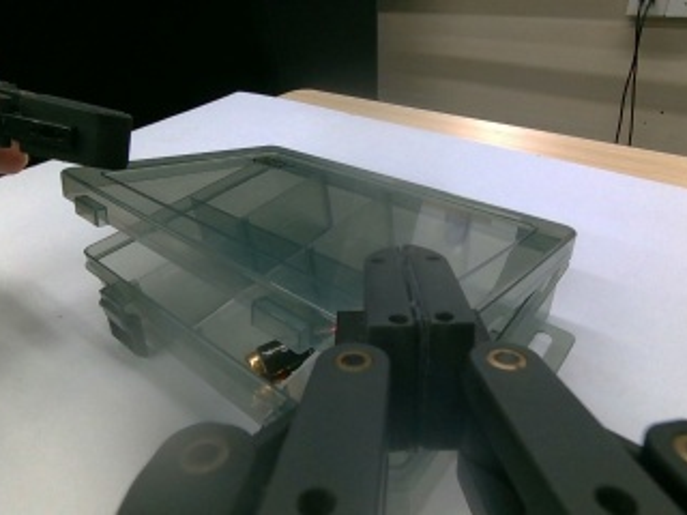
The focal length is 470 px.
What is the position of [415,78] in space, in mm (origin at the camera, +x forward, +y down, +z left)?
(1601, -621, -250)

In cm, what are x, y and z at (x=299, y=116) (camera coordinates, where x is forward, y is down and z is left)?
(48.8, -14.7, 4.5)

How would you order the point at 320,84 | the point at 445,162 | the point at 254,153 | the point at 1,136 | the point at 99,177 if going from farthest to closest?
1. the point at 320,84
2. the point at 445,162
3. the point at 254,153
4. the point at 99,177
5. the point at 1,136

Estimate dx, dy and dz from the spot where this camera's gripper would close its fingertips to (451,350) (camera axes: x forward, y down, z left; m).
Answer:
(-0.036, 0.009, -0.004)

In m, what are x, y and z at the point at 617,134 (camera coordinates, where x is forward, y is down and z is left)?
(1.307, -0.357, -0.790)

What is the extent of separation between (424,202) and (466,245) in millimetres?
37

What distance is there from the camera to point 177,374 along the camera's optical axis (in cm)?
21.6

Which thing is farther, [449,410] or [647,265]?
[647,265]

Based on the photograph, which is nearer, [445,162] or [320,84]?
[445,162]

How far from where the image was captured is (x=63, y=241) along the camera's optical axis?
13.07 inches

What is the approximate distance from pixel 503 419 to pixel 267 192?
0.718 ft

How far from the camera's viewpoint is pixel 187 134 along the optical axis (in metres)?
0.486

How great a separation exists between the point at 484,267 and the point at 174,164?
0.168m

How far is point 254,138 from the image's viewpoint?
0.453m

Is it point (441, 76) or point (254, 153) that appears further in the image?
point (441, 76)

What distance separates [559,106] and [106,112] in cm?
144.4

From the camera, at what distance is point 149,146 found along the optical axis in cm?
46.8

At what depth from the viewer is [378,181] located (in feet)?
0.821

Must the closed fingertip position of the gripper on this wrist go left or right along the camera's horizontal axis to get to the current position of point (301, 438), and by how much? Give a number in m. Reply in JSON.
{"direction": "left", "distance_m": 0.018}

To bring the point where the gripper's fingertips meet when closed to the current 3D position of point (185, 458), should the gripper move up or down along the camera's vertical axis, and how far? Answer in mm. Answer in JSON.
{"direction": "down", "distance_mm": 16}

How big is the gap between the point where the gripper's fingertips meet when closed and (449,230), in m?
0.113

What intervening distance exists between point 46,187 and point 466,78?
1.366 metres

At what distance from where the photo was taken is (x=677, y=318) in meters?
0.208

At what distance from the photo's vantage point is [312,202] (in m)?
0.249

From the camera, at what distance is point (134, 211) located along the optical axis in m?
0.190

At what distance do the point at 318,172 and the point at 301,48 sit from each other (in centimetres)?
95.8

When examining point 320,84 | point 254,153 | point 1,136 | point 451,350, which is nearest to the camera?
point 451,350
